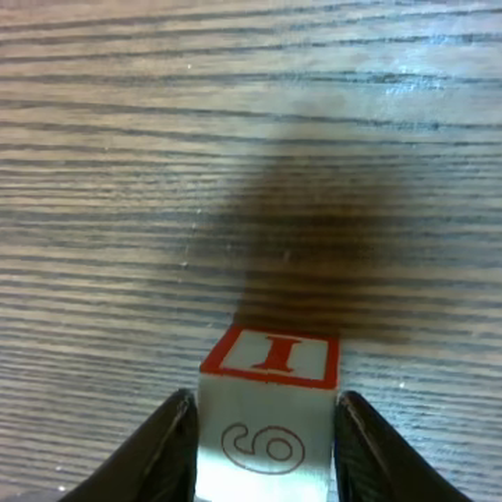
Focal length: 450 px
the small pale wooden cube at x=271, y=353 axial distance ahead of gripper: 14 mm
